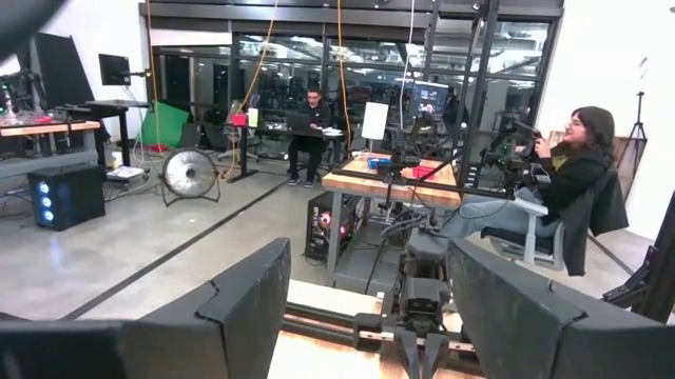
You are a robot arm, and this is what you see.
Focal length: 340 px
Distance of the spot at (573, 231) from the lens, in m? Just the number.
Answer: 1.89
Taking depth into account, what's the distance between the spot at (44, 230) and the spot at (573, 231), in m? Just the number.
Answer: 3.94
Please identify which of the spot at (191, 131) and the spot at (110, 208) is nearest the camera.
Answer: spot at (110, 208)
